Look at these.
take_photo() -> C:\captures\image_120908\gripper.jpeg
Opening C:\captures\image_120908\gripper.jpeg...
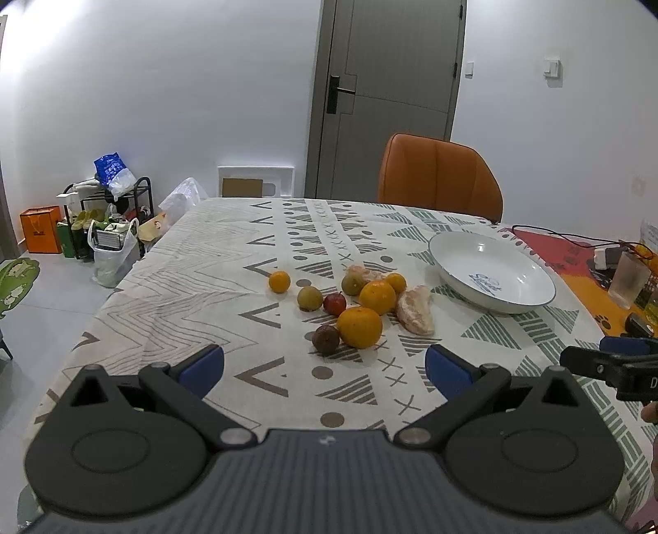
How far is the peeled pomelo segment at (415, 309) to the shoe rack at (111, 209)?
That's roughly 191.9 cm.
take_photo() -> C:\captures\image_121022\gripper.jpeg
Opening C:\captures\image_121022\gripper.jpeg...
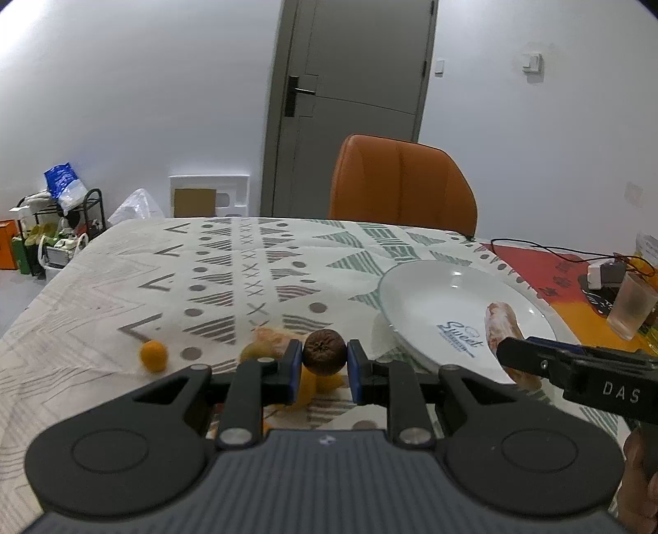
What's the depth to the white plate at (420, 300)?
It's 33.8 cm away.
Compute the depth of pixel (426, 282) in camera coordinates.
Depth: 35.2 cm.
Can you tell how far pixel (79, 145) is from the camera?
It's about 124.2 cm away.
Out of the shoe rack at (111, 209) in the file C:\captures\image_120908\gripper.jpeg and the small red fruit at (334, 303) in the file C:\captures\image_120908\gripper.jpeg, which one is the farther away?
That's the shoe rack.
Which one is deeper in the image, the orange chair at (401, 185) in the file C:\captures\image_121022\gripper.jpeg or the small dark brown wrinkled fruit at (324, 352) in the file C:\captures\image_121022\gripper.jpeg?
I think the orange chair.
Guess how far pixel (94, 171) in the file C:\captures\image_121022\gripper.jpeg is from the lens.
The depth is 135.0 cm.
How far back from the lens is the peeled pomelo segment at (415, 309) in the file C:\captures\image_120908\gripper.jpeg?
32.2 cm, roughly.
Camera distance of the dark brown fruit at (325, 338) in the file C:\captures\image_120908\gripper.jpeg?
It's about 27.1 cm away.
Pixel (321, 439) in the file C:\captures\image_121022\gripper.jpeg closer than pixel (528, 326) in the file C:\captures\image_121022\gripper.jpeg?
Yes
